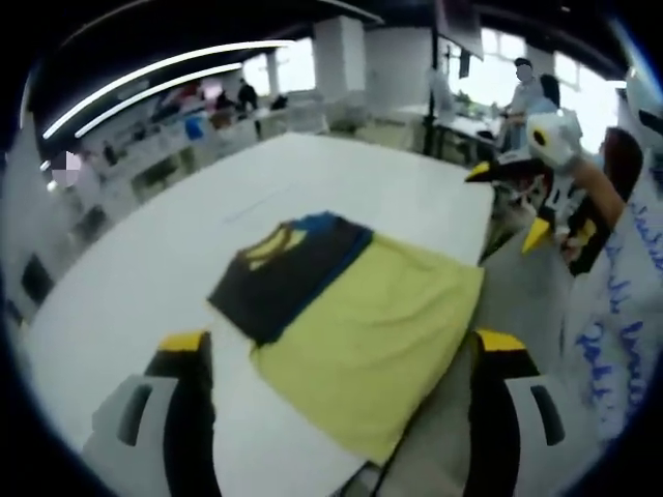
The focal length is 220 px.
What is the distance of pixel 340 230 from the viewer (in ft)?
1.537

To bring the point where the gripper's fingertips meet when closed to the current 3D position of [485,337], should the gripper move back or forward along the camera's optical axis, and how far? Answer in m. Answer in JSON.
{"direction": "back", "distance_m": 0.042}

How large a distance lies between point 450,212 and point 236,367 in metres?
0.571

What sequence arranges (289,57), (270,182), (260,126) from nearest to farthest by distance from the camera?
(270,182)
(260,126)
(289,57)

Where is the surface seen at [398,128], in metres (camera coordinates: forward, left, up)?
(4.009, -1.224, 2.348)

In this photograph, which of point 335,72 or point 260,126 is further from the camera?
point 335,72

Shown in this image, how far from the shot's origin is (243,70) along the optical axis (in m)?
4.260

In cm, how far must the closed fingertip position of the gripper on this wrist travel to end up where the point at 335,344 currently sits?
19.1

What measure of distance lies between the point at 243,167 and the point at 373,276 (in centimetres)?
75.9

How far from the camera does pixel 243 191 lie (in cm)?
67.1

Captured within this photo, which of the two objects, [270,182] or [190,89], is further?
[190,89]

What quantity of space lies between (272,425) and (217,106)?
5121 mm

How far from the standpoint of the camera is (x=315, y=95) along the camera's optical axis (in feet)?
7.980

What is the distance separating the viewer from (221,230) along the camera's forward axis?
0.513 metres

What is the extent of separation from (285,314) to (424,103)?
4.841 m

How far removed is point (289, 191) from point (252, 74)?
6227mm

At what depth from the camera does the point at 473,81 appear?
259.4 centimetres

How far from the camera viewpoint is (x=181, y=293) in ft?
1.182

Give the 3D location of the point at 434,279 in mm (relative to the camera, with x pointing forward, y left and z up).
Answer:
(365, -171, -65)

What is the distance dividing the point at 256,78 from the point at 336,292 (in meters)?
6.581

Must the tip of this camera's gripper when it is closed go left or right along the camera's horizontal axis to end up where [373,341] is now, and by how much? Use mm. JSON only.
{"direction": "right", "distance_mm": 52}

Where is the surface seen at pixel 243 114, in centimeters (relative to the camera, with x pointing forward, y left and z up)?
(221.7, 117.8, 159.1)

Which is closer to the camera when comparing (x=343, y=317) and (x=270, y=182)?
(x=343, y=317)

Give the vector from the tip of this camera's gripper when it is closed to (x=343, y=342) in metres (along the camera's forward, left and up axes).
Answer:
(0.168, -0.009, -0.091)

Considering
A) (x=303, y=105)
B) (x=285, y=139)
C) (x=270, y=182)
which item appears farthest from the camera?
(x=303, y=105)

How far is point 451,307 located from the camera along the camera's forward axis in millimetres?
319

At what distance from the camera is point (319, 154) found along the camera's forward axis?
87.5 centimetres
